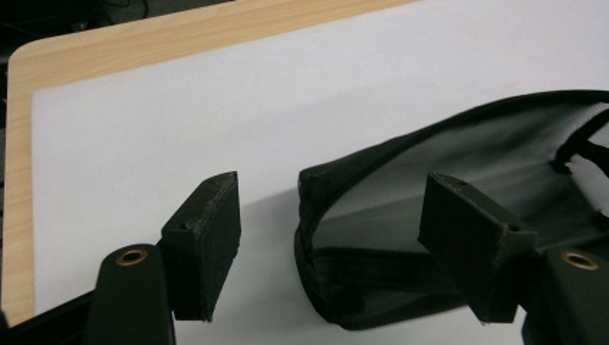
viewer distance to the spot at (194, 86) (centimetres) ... 24.5
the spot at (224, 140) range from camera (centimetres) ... 22.1
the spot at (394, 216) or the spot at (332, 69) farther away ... spot at (332, 69)
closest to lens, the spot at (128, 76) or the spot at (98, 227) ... spot at (98, 227)
